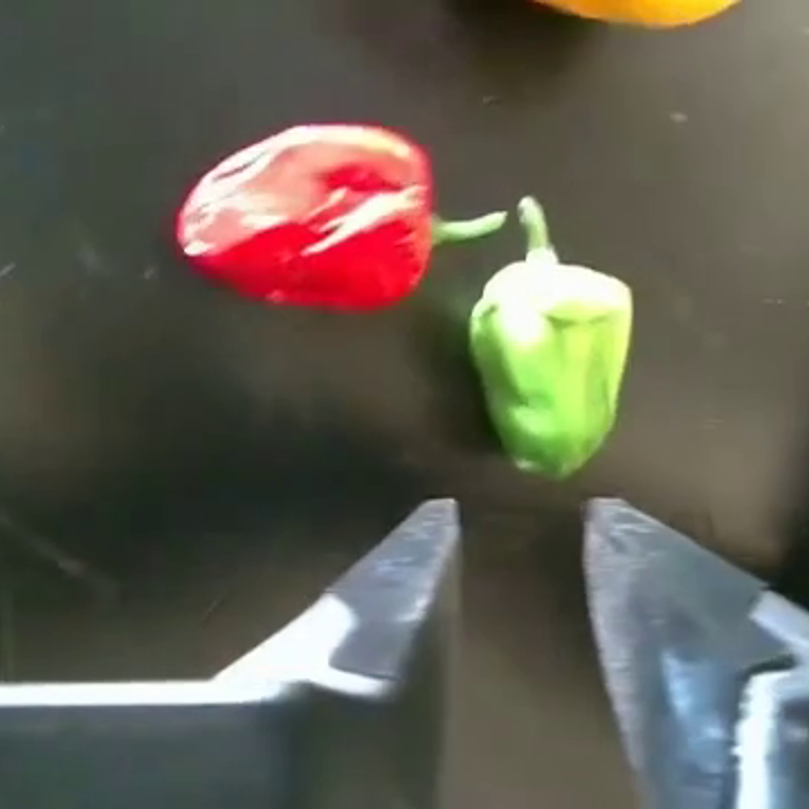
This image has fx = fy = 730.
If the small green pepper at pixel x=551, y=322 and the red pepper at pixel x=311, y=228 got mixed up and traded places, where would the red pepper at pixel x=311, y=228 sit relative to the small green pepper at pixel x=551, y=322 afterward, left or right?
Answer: right
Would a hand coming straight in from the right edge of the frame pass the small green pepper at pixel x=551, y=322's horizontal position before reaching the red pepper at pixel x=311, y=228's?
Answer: yes
